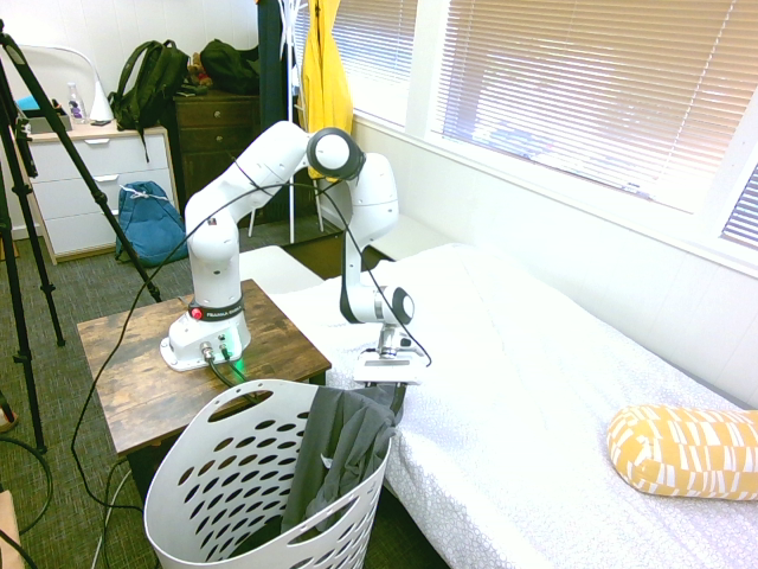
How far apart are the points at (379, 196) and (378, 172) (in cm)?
5.2
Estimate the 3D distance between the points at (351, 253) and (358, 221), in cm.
9.0
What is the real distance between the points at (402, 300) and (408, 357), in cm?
14.1
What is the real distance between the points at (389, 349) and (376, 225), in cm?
31.6
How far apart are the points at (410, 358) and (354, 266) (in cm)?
26.5
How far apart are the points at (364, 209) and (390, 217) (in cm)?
6.3
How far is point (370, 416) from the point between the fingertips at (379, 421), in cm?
3.7
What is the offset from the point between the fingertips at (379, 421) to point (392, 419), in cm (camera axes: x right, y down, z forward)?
3.1, -1.3, -2.6
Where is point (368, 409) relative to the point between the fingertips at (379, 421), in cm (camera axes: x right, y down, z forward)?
-2.6, -2.1, 2.8
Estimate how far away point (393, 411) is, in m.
1.10
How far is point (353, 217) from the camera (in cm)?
109.9
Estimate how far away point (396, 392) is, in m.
1.12
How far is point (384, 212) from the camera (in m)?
1.06
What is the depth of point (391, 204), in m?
1.07
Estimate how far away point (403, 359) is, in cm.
115.6
